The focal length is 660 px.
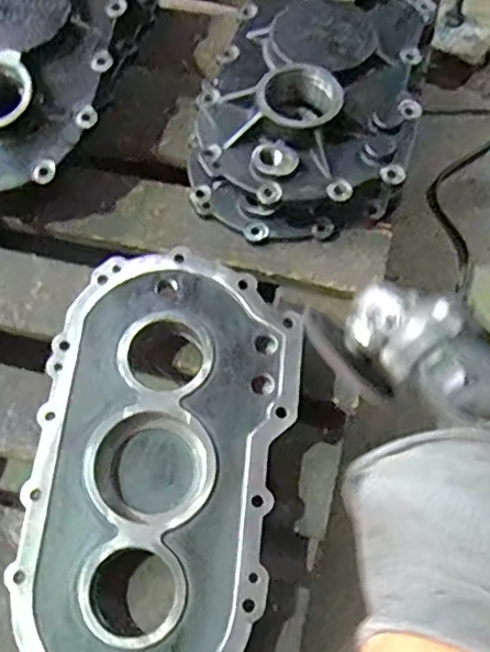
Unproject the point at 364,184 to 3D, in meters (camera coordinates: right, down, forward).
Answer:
(0.121, -0.144, 0.695)

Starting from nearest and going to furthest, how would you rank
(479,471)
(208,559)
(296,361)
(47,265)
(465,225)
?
(479,471)
(208,559)
(296,361)
(47,265)
(465,225)

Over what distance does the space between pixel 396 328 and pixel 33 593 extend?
14.25 inches

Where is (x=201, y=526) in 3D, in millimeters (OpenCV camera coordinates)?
(-37, 172, 553)

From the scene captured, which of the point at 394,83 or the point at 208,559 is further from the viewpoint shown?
the point at 394,83

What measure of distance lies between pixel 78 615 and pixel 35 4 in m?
0.614

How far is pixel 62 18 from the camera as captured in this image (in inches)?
27.88

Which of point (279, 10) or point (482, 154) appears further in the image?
point (482, 154)

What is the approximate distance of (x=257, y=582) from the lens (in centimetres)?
53.3

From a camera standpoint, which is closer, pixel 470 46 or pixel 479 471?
pixel 479 471

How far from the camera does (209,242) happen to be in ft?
2.347

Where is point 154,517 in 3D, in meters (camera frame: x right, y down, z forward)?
(-0.080, 0.169, 0.565)

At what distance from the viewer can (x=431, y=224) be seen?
874mm

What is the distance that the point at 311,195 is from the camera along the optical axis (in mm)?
669

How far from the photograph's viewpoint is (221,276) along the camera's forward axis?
0.640 meters

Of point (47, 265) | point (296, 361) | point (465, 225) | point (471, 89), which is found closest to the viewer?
point (296, 361)

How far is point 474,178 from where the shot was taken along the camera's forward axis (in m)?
0.916

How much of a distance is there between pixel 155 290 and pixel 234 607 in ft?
0.979

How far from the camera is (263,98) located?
66.9cm

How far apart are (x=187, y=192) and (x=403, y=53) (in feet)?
0.932

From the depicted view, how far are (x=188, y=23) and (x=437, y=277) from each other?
0.449m

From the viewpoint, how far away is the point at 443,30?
38.27 inches

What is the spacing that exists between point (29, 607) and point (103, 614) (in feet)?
0.212
